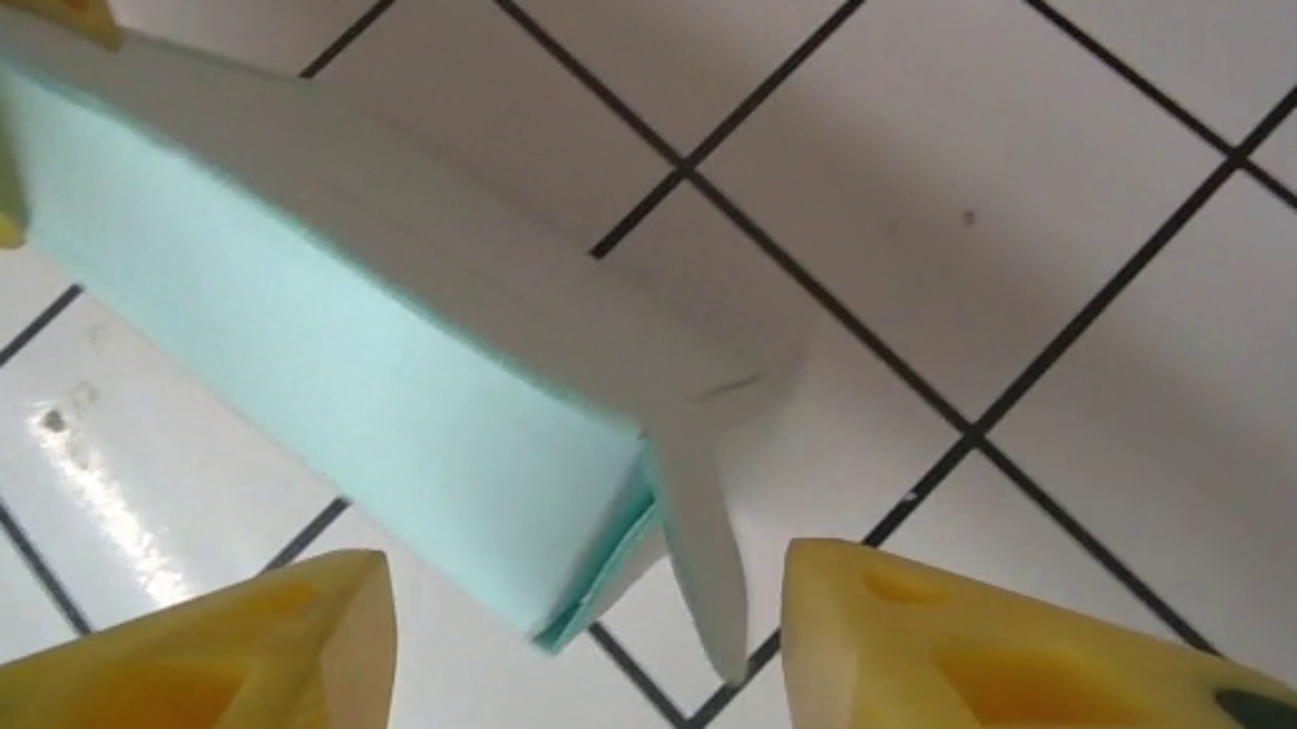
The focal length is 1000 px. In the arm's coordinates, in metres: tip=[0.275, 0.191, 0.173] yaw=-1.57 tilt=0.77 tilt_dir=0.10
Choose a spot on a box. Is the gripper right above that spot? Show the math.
Box: pixel (338, 295)
Going straight down, the gripper lands at: (616, 574)
Offset right in the image ~ -0.040 m
Offset up in the image ~ 0.041 m
Image right, in the arm's axes = (cos(yaw), sin(yaw)) = (cos(-1.57), sin(-1.57)) = (0.001, -1.000)
Image up, in the arm's axes = (-sin(yaw), cos(yaw)) = (1.000, 0.001)
Move = offset right * image right + offset up * image up = -0.040 * (0.001, -1.000) + 0.041 * (1.000, 0.001) = (0.041, 0.040) m
New position = tip + move = (0.275, 0.191) + (0.041, 0.040) = (0.316, 0.231) m
Distance to move = sqrt(0.041**2 + 0.040**2) = 0.057 m
Lined up (within 0.02 m)? 0.057 >= 0.02, so no
